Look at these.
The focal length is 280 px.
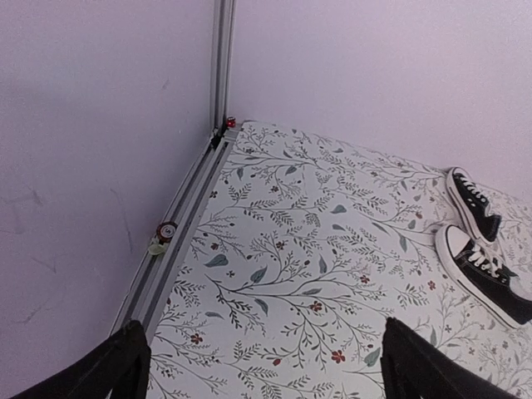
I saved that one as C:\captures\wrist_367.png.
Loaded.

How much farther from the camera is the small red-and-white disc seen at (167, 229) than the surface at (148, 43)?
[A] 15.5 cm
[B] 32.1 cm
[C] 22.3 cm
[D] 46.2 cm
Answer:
A
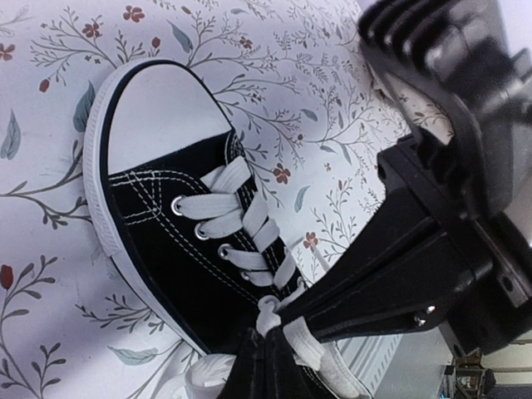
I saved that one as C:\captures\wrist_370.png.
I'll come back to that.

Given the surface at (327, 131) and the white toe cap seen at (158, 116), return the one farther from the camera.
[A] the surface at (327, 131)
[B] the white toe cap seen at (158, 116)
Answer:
A
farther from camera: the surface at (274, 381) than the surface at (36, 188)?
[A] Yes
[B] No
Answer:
B
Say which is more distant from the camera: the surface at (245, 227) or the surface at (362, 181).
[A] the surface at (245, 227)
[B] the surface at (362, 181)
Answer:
B
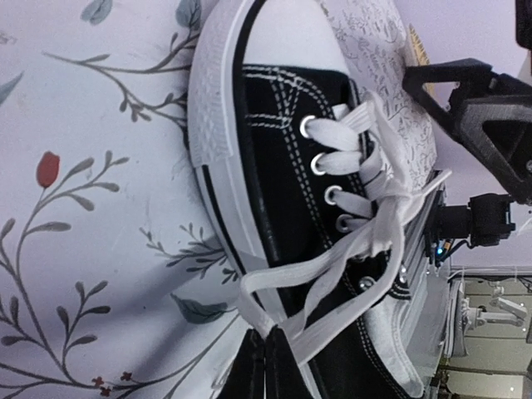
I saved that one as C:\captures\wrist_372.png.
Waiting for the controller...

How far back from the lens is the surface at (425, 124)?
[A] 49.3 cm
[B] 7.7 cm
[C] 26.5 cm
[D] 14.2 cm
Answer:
A
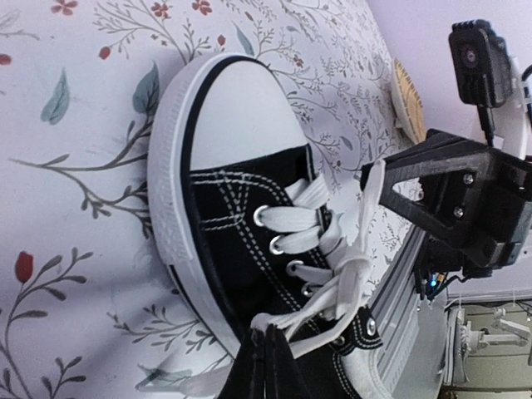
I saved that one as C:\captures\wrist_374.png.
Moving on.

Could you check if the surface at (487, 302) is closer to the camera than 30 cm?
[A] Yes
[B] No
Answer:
B
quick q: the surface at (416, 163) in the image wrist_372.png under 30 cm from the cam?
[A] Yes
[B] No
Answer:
B
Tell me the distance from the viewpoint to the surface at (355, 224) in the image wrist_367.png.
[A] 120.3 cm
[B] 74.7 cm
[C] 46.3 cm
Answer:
C
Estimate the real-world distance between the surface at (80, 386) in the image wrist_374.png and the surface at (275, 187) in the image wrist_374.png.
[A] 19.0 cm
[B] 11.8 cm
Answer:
B
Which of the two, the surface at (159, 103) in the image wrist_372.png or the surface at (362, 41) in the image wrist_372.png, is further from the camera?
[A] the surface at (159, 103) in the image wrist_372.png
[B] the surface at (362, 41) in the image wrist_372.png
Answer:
B
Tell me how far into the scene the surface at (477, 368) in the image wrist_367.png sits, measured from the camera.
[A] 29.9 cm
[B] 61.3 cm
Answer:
A
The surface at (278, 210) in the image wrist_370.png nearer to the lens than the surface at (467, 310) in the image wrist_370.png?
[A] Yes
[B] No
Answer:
B
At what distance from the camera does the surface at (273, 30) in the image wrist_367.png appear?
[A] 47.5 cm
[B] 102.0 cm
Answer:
A
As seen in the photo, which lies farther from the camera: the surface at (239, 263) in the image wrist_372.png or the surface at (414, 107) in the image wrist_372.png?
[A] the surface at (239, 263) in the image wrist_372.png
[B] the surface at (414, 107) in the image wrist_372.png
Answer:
B
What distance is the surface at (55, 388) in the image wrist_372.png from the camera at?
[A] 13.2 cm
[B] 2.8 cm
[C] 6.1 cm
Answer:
C
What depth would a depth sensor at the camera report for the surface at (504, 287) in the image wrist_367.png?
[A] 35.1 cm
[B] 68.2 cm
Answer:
A
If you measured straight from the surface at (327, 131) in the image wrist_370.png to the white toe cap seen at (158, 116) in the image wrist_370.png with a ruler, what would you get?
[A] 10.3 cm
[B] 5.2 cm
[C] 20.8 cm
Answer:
C
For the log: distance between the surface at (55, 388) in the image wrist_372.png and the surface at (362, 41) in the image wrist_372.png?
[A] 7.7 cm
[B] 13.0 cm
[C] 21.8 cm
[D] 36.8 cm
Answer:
D
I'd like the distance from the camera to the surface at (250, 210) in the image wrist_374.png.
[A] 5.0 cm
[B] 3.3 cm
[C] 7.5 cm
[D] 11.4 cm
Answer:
D
